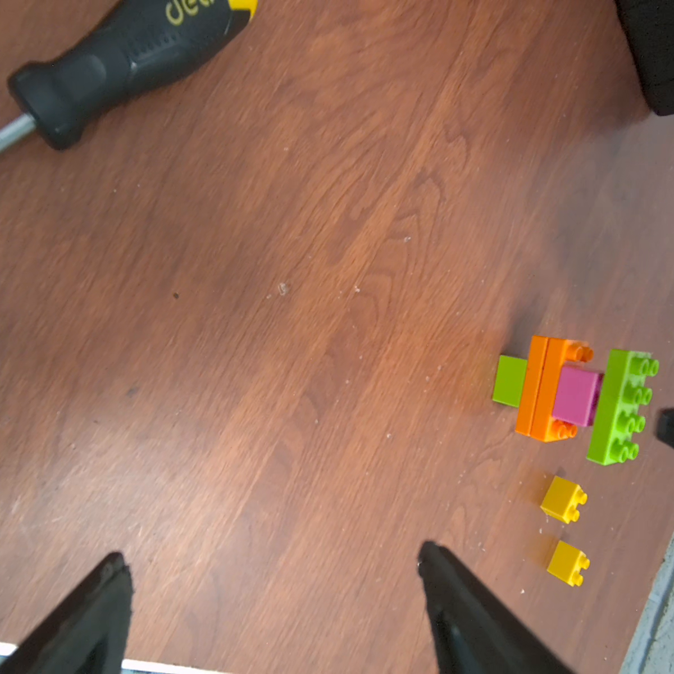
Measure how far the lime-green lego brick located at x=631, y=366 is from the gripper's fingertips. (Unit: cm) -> 26.2 centimetres
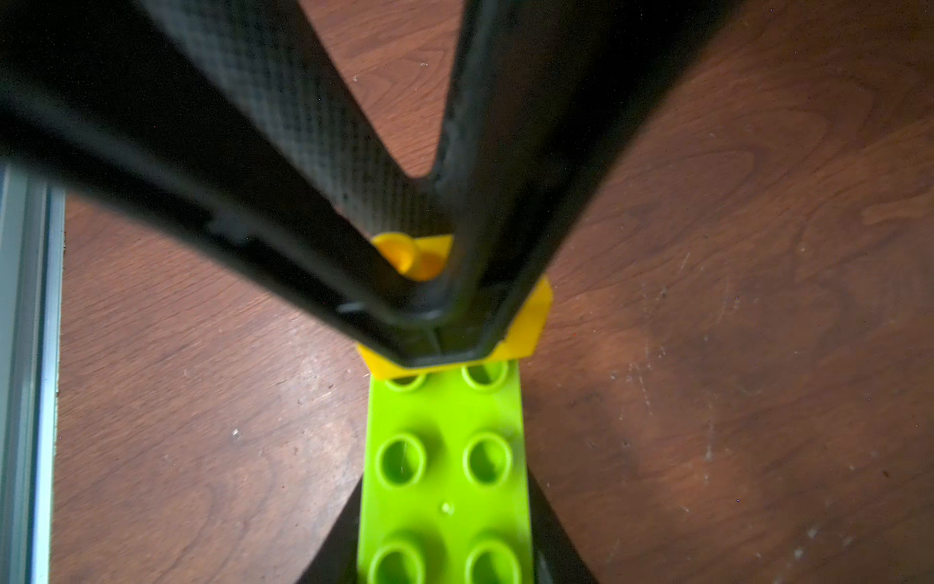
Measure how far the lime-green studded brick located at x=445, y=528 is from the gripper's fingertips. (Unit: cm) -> 3.3 centimetres
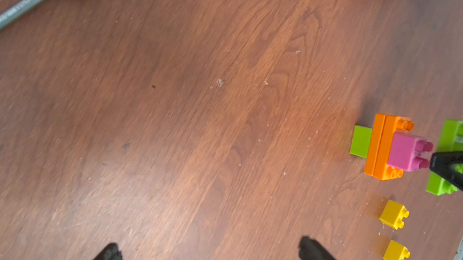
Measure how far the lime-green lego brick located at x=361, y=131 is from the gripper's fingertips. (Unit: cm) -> 24.0 centimetres
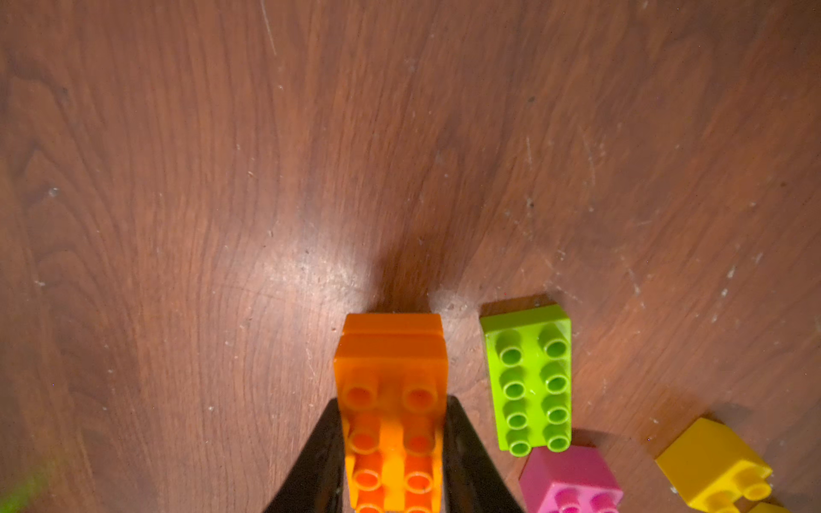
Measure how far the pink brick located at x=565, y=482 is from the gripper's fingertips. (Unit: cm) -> 9.1 centimetres
